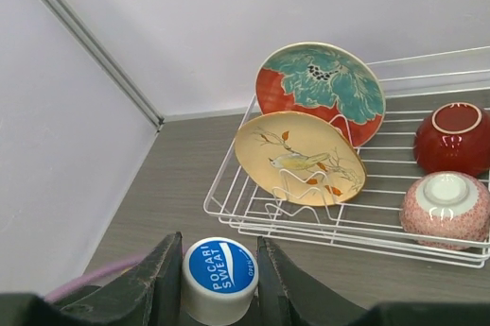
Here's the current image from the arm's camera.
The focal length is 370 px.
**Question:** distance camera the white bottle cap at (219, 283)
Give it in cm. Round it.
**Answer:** ~13 cm

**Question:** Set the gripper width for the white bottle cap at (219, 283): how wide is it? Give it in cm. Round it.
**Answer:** ~3 cm

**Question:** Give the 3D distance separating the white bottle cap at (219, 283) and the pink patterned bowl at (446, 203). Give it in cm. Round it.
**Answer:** ~43 cm

